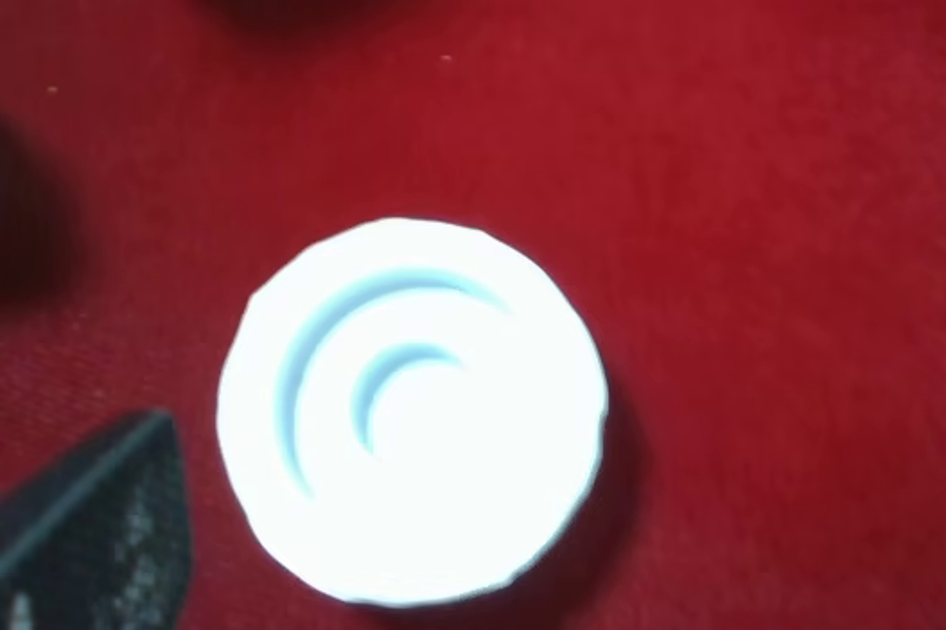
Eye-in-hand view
the white lid at (413, 383) horizontal side vs hand	Left.
